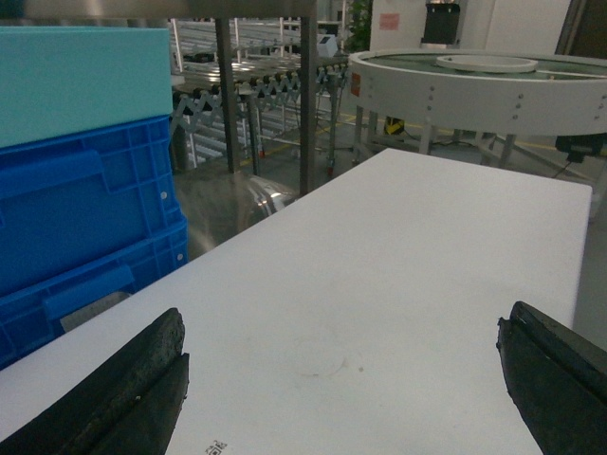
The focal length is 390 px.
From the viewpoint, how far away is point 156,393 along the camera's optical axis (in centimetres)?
8.8

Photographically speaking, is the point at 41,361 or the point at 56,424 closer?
the point at 56,424

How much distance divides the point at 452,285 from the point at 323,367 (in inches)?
9.37

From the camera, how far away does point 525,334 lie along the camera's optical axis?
9.0 cm

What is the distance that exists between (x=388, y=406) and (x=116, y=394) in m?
0.339

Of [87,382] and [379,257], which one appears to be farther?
[379,257]

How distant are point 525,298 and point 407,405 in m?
0.260

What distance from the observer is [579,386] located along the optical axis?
0.245 feet

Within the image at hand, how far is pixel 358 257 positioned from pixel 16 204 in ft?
1.442

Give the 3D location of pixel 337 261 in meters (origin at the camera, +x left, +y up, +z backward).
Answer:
(-0.038, -0.038, -0.595)

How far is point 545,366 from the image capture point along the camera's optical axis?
0.082m

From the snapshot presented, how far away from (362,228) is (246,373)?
36.1cm

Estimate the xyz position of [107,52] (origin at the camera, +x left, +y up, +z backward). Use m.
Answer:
(0.225, 0.203, -0.418)

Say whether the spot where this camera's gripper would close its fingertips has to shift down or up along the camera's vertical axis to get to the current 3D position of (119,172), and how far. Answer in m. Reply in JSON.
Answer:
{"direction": "up", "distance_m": 0.104}

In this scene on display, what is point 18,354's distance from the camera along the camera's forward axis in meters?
0.457

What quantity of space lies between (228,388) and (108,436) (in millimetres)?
332

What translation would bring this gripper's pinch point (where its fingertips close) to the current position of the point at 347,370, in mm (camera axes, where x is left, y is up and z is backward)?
(-28, -119, -305)

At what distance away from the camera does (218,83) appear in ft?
5.930

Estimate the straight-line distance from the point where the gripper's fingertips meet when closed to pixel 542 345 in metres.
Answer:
0.045

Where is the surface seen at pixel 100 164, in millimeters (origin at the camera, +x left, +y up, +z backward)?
(248, 85, -445)

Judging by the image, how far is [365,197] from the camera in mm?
797

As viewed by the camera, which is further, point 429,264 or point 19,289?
point 429,264

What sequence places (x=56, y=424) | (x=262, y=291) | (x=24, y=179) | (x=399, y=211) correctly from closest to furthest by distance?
(x=56, y=424), (x=24, y=179), (x=262, y=291), (x=399, y=211)

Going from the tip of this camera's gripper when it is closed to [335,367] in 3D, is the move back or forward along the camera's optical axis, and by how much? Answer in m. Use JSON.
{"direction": "forward", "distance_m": 0.307}

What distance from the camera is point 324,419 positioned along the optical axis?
1.164ft

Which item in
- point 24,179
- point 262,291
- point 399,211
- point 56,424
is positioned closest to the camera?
point 56,424

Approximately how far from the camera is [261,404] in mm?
368
